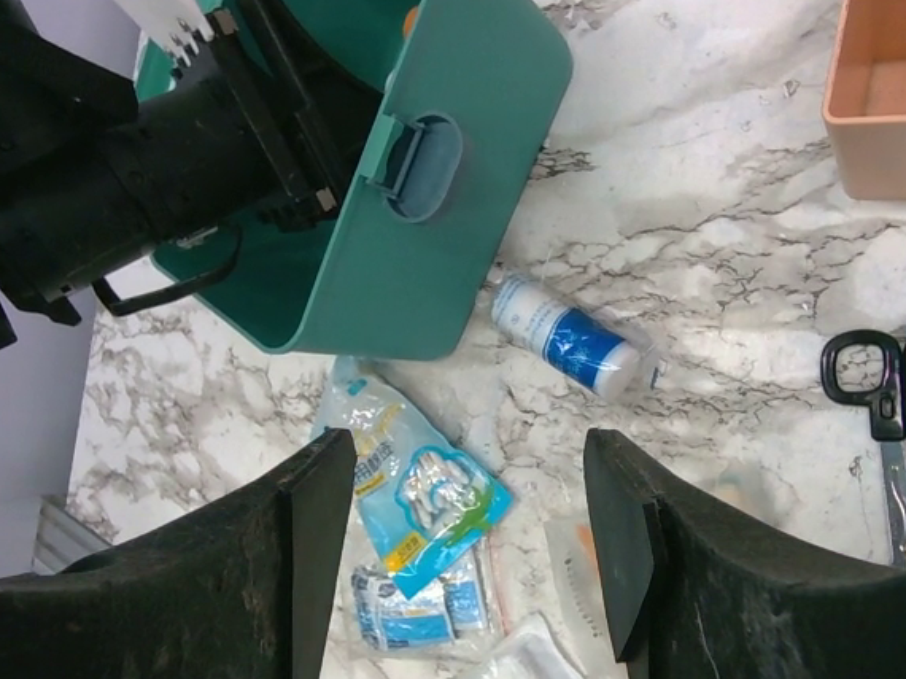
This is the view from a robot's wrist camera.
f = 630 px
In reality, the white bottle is three centimetres wide.
